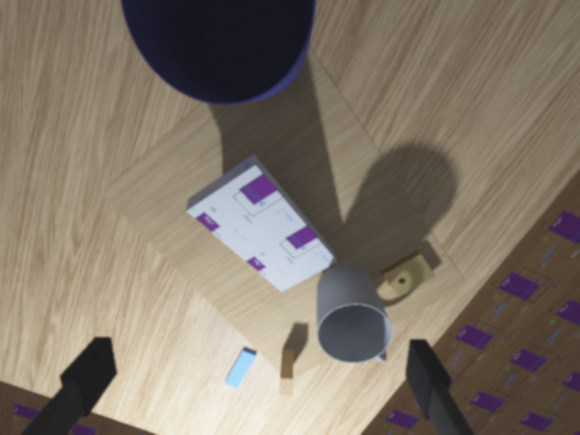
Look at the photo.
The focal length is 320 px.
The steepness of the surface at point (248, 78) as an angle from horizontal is 0°.
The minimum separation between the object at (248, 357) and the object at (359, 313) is 0.150 m.
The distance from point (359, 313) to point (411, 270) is 0.103 m.
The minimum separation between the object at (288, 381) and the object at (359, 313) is 0.098 m.
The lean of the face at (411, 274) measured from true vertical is 89°.
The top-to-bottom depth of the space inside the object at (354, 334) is 0.094 m.
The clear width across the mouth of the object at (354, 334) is 0.090 m.
